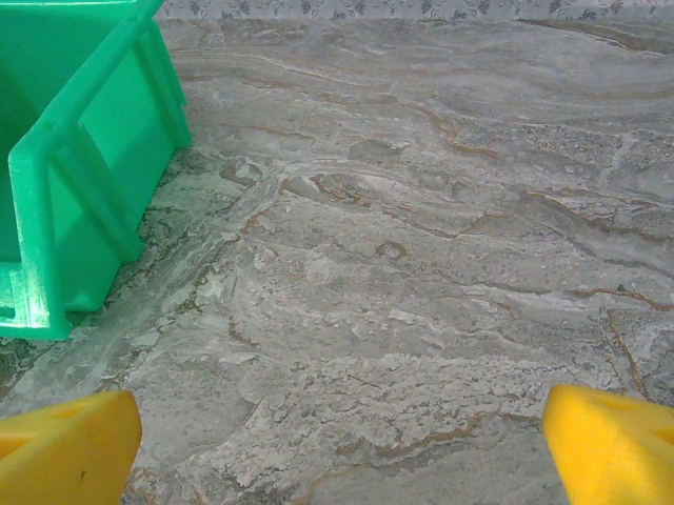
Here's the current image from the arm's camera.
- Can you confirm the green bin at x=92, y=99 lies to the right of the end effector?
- no
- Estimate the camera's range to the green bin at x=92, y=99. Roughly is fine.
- 0.16 meters
